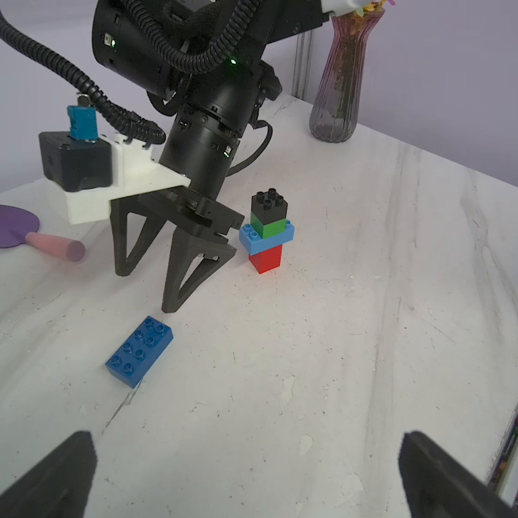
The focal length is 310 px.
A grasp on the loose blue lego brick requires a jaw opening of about 3.6 cm.
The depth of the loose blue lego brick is 31.6 cm.
